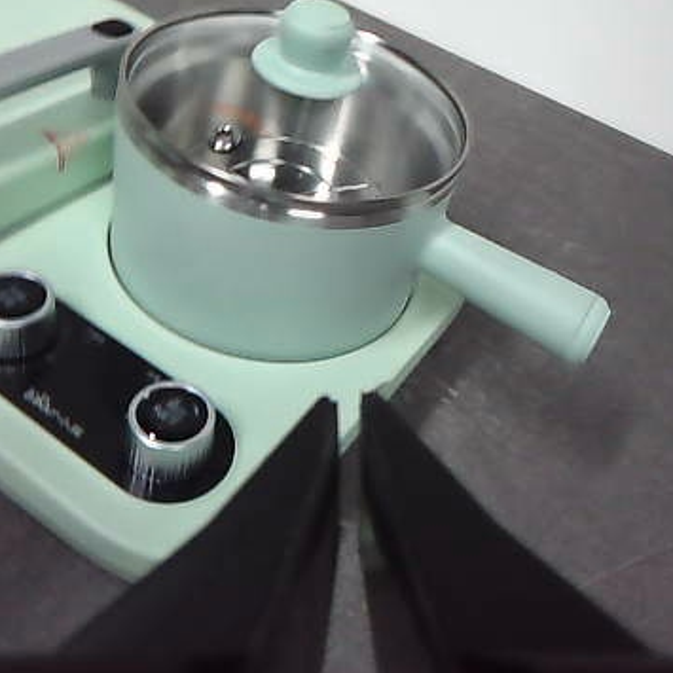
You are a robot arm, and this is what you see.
Operator: How far sideways, vertically and forward or back is the mint-green knob from the tool tip?
Robot: That's 1.7 centimeters to the left, 0.4 centimeters up and 25.7 centimeters forward.
Operator: Would moving the gripper 20 centimeters in its pointing direction leave it still before the lid near x=294, y=118?
Robot: yes
Operator: Within 2 centimeters, is the end effector aimed at the lid near x=294, y=118?
Robot: no
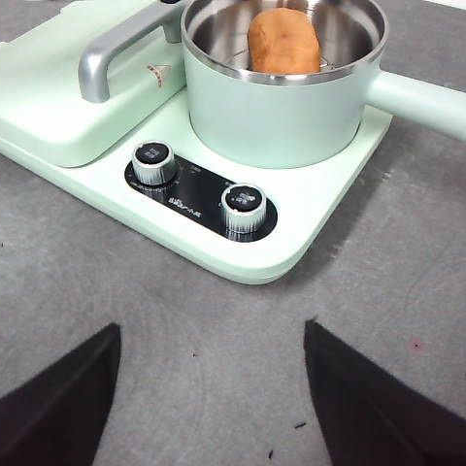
Operator: How far sideways, vertically and forward or back is the orange-brown potato from the tool tip?
Robot: That's 5.5 centimeters to the right, 8.3 centimeters up and 25.5 centimeters forward.
